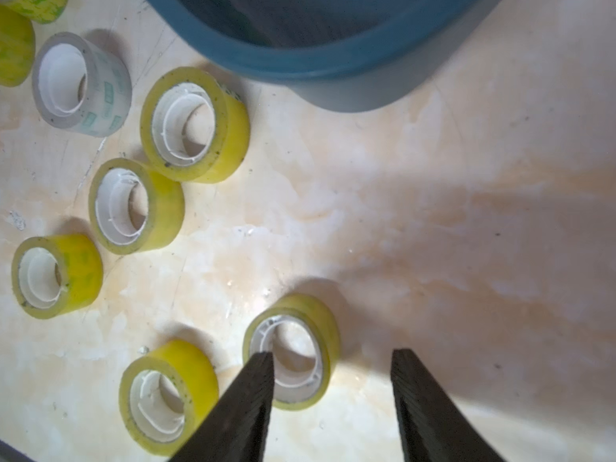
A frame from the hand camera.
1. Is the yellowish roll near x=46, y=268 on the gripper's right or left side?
left
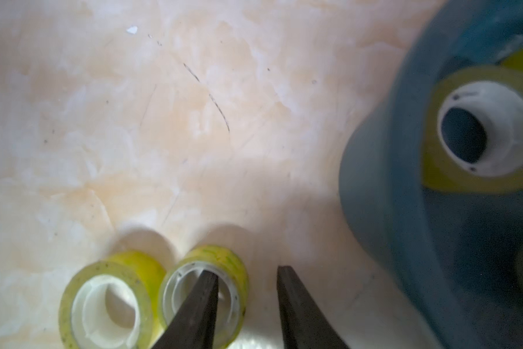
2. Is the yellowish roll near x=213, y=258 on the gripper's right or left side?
left
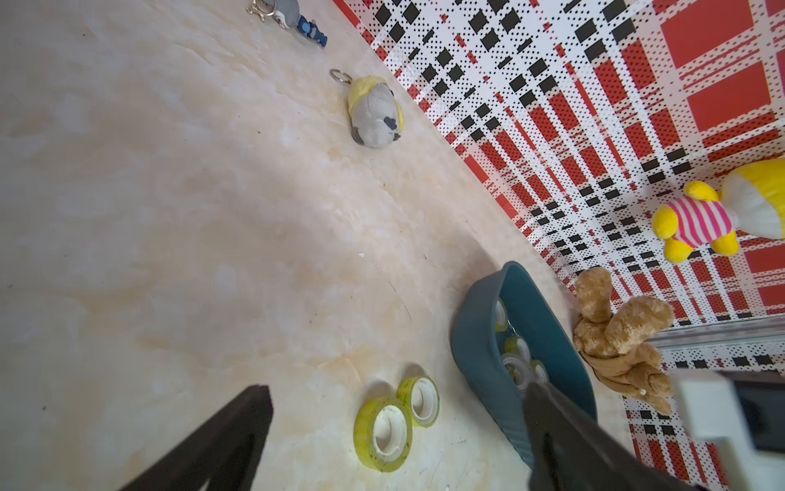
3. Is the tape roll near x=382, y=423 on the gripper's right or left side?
left
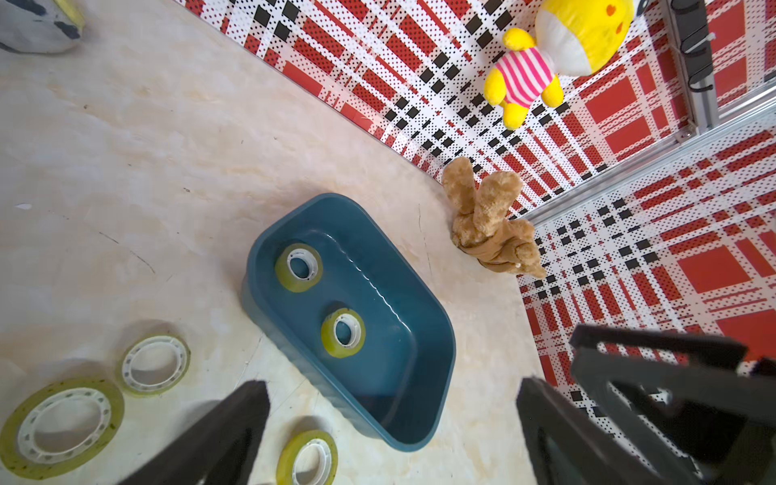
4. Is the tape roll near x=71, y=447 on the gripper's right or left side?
left
